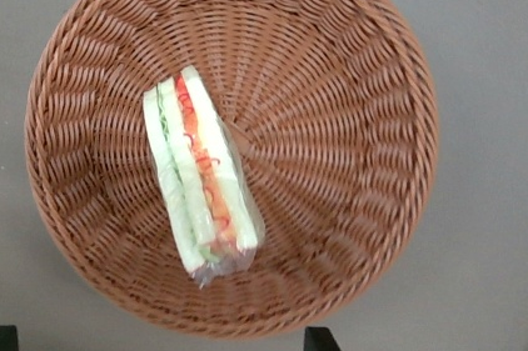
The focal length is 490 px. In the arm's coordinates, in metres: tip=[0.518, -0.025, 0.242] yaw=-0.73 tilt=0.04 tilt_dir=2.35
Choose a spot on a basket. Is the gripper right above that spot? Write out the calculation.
Basket: at (310, 63)
Spot straight below the gripper: (189, 230)
Gap right in the picture ≈ 0.089 m
Gap up in the picture ≈ 0.103 m
Picture right, in the arm's axes = (cos(yaw), sin(yaw)) = (cos(-0.73), sin(-0.73)) = (0.745, -0.667)
Picture up, in the arm's axes = (-sin(yaw), cos(yaw)) = (0.667, 0.745)
Move = gap right * picture right + gap up * picture up = 0.089 * (0.745, -0.667) + 0.103 * (0.667, 0.745) = (0.135, 0.017) m
Target = tip + move = (0.518, -0.025) + (0.135, 0.017) = (0.653, -0.008) m
Length of the move = sqrt(0.135^2 + 0.017^2) = 0.136 m
Lined up (within 0.02 m)? 0.136 >= 0.02, so no
